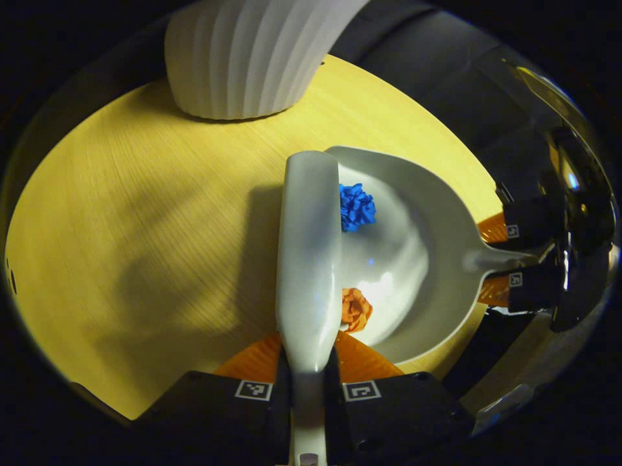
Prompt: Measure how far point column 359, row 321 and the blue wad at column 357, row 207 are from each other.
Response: 0.107 m.

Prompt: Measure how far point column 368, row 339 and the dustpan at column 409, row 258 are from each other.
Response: 0.099 m.

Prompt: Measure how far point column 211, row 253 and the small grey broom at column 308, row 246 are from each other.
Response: 0.099 m.

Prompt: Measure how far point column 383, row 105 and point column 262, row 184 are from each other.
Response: 0.277 m.

